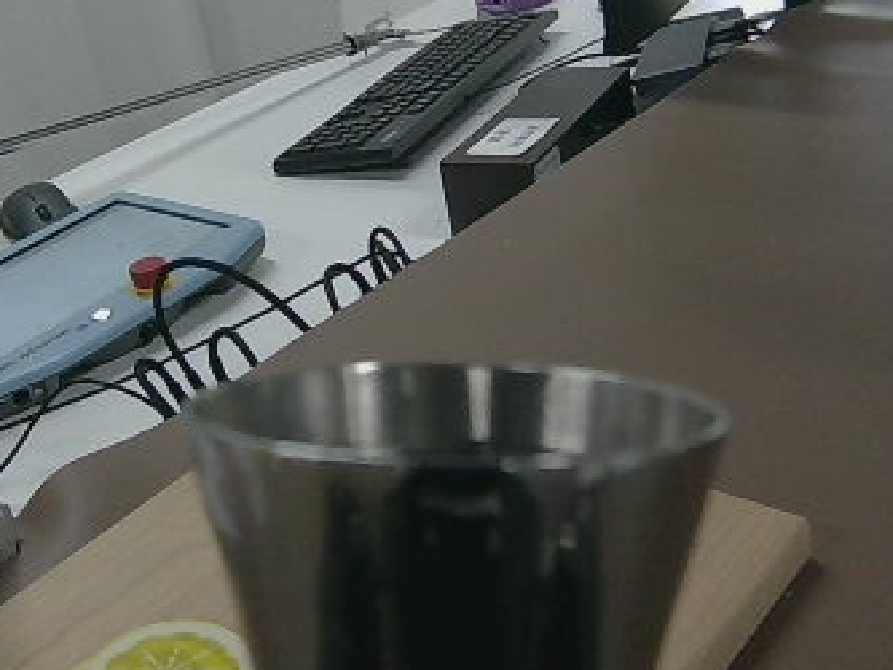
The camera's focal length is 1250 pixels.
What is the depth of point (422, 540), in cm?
9.4
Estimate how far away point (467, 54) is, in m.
1.396
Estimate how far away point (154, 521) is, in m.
0.517
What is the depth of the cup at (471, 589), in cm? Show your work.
True span ≈ 3.6 cm
Edges: (234, 589), (674, 589)
Apparent span = 674 - 234 = 440 px
Depth = focal length · true span / apparent span = 1250 · 3.6 / 440 = 10.2 cm
